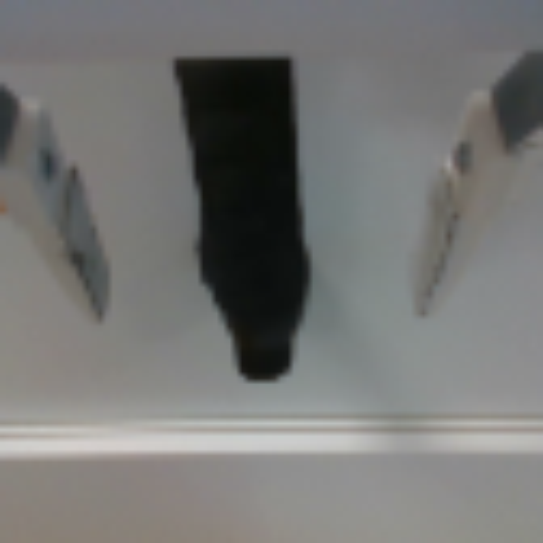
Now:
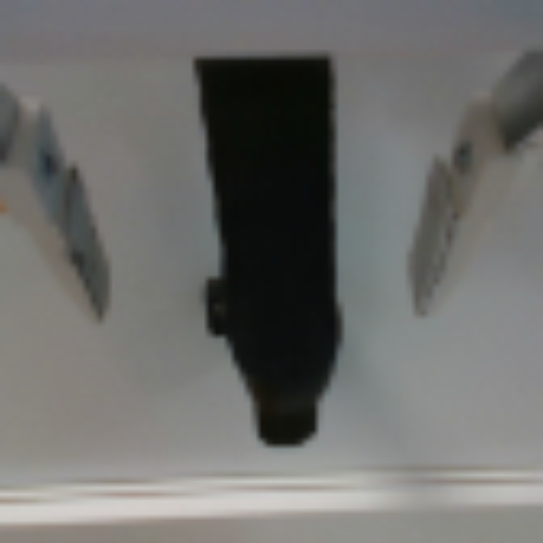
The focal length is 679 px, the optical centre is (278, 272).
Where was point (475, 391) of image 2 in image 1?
[448, 340]
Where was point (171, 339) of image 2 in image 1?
[166, 289]
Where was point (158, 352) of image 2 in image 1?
[154, 301]
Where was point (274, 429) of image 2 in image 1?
[252, 364]
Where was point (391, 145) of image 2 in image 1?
[364, 107]
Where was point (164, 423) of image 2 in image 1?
[162, 367]
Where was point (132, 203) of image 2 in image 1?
[128, 161]
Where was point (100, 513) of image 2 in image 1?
[104, 450]
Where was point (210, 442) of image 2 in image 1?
[204, 386]
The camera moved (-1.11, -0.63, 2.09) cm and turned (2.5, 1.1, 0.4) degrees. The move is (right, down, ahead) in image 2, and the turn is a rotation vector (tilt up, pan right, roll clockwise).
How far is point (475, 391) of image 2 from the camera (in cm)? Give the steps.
Same point in image 1: (448, 340)
Lens distortion: small
Without the rotation = (448, 340) rotated by (-2.5, -1.1, -0.4) degrees = (436, 369)
Parallax in x = 436 - 475 = -39 px
Pixels from centre = 436 - 278 = 158 px
Depth = (focal length * move right - pixels from centre * move ahead) / parallax = (679 * (-1.11) - 158 * 2.09) / (-39) = (-753.69 - 330.22) / (-39) = -1083.91 / (-39) = 27.8 cm
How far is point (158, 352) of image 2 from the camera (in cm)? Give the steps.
Same point in image 1: (154, 301)
Lens distortion: small
Without the rotation = (154, 301) rotated by (-2.5, -1.1, -0.4) degrees = (140, 332)
Parallax in y = 332 - 352 = -20 px
Pixels from centre = 332 - 272 = 60 px
Depth = (focal length * move down - pixels from centre * move ahead) / parallax = (679 * (-0.63) - 60 * 2.09) / (-20) = (-427.77 - 125.4) / (-20) = -553.17 / (-20) = 27.7 cm
